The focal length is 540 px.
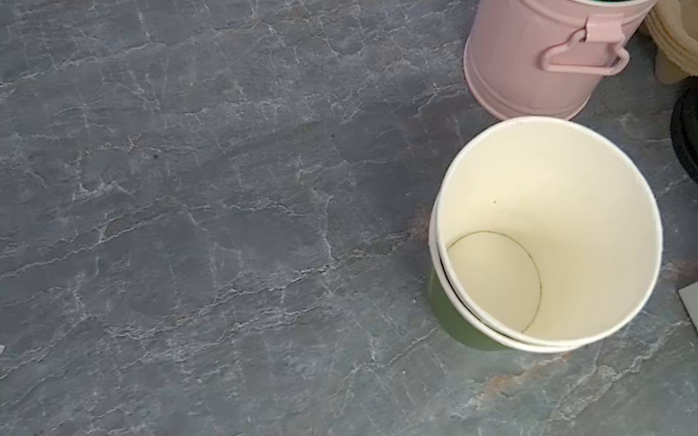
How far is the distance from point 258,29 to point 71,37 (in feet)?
0.414

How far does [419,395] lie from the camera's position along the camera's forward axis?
30.6 cm

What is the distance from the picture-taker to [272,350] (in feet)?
1.036

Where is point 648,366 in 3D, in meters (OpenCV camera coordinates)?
(0.180, 0.084, 0.308)

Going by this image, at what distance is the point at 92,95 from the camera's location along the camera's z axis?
37.0cm

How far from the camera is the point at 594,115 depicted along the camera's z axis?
14.19 inches

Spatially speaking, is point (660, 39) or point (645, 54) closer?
point (660, 39)

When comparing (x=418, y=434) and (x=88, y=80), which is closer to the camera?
(x=418, y=434)

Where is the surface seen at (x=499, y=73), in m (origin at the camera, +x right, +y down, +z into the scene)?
(0.094, -0.083, 0.327)

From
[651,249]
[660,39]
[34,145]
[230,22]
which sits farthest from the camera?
[230,22]

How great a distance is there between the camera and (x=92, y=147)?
358 mm

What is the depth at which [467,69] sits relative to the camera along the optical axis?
365 millimetres

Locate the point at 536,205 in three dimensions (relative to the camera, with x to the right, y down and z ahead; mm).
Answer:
(97, -6, 271)

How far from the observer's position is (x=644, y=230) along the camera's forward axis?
208 mm

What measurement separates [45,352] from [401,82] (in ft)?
0.877

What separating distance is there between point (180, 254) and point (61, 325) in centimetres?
7.5

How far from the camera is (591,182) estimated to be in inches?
9.13

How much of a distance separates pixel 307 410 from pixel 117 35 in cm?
26.8

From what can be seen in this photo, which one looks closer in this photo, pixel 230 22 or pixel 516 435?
pixel 516 435

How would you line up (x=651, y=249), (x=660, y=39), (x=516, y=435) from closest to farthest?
(x=651, y=249), (x=516, y=435), (x=660, y=39)

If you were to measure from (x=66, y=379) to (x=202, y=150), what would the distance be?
148mm

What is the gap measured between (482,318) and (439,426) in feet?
0.405

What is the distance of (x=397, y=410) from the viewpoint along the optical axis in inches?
11.95
